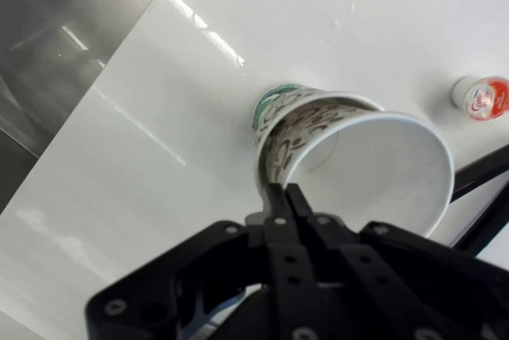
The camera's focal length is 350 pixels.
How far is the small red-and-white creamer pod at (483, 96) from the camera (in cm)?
27.7
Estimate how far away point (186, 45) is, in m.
0.296
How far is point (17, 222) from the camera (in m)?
0.377
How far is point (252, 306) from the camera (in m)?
0.088
